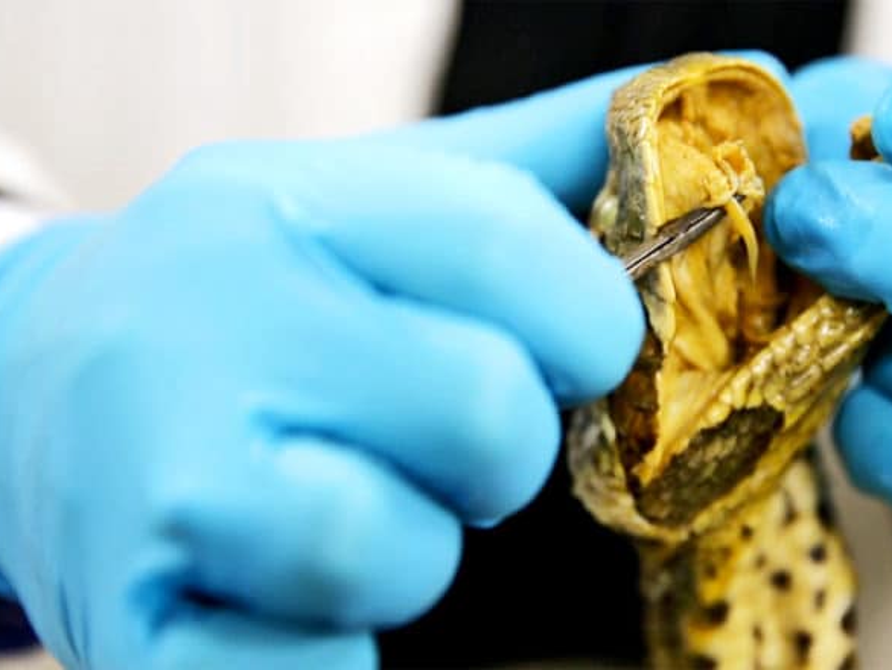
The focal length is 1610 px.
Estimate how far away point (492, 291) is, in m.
0.20
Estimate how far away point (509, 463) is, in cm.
19.9
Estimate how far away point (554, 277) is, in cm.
20.3
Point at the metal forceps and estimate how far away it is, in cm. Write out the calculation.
Pixel: (672, 239)
Opposite edges: (624, 270), (740, 195)
Size in the image = √((740 - 624)² + (270 - 195)²) = 138 px
Real size ≈ 1.9 cm
Depth = focal length · real size / size in the image = 1610 · 1.9 / 138 = 22.2 cm
